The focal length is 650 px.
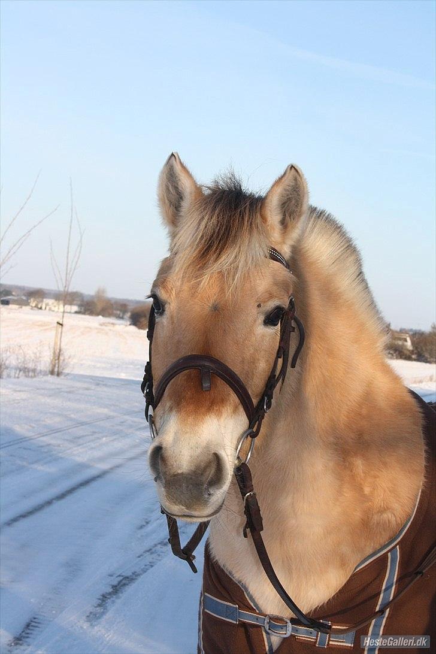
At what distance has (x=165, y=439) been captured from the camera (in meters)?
1.93

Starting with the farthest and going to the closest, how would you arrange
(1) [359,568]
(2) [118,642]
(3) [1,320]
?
(3) [1,320] > (2) [118,642] > (1) [359,568]

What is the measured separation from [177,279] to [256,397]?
50cm

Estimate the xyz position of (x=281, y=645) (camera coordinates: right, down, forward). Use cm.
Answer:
(24, 120, 243)

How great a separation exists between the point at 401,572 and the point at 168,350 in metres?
1.22

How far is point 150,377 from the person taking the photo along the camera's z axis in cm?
249

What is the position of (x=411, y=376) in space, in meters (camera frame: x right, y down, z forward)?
(9.24, 2.36, 30.80)

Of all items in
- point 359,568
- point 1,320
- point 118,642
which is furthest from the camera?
point 1,320

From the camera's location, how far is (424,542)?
2451mm

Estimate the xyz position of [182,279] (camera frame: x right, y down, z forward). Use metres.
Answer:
(-0.12, -0.17, 2.30)

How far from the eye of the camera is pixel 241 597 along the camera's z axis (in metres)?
2.46

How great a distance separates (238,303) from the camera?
222 centimetres

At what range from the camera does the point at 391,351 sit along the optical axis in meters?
3.11

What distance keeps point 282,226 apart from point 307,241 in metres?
0.38

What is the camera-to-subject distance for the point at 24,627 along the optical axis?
375 cm

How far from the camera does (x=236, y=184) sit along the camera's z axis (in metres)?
2.65

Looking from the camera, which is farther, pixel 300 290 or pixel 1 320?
pixel 1 320

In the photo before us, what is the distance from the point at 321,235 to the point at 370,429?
901 millimetres

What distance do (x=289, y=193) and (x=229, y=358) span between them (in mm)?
723

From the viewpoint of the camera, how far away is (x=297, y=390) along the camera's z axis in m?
2.47

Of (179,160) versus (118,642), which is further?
(118,642)

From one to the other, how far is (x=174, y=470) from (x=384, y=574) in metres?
1.02
